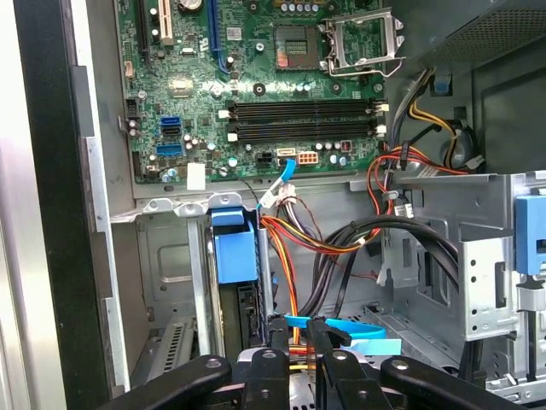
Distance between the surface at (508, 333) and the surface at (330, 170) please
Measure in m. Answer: ~0.195 meters
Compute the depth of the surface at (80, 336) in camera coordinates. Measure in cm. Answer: ~15.6 centimeters
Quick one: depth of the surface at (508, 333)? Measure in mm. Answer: ~210 millimeters
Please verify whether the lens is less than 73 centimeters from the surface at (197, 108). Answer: yes
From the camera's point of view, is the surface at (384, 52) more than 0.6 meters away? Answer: no
